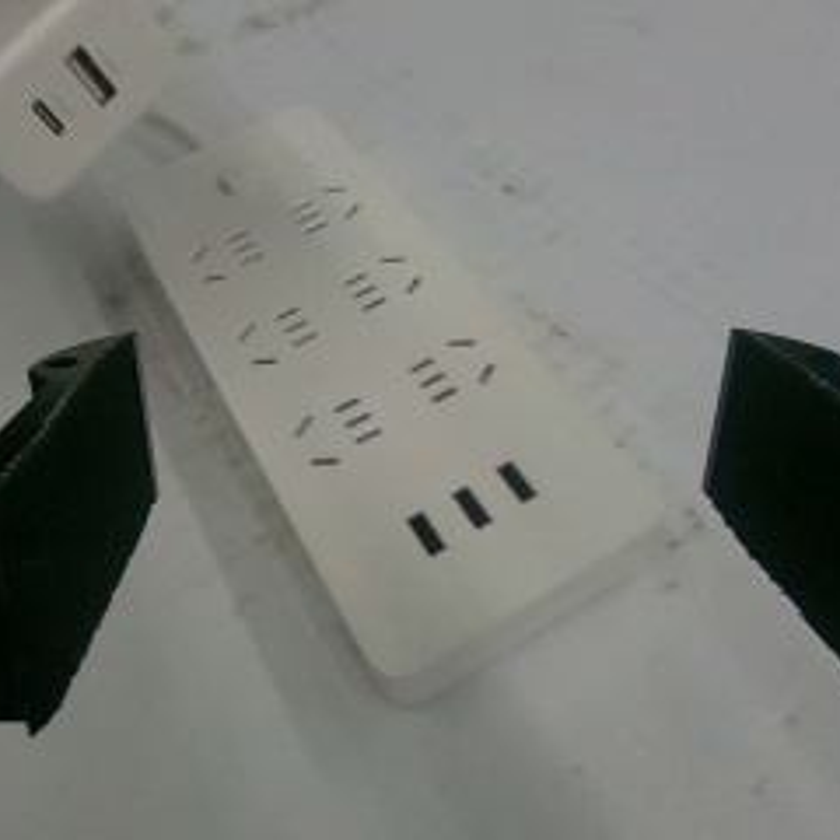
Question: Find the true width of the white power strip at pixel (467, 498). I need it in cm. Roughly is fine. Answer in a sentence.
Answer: The real width of the white power strip at pixel (467, 498) is roughly 8 centimeters.

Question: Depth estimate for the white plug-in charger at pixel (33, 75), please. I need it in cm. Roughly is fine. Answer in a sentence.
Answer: From the lens, the white plug-in charger at pixel (33, 75) is about 16 centimeters away.

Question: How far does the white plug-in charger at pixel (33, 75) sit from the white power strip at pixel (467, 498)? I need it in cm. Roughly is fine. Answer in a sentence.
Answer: A straight line from the white power strip at pixel (467, 498) to the white plug-in charger at pixel (33, 75) would be 14 centimeters long.

